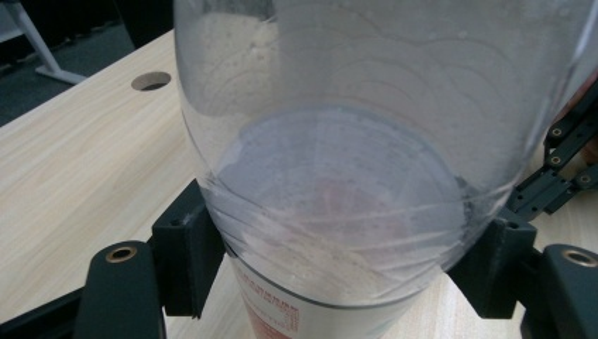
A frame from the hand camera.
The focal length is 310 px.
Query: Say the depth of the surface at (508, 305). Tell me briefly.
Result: The surface at (508, 305) has a depth from the camera of 0.076 m.
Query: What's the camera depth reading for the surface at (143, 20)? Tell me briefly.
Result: The camera sees the surface at (143, 20) at a depth of 1.330 m.
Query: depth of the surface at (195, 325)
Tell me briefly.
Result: The estimated depth of the surface at (195, 325) from the camera is 0.191 m.
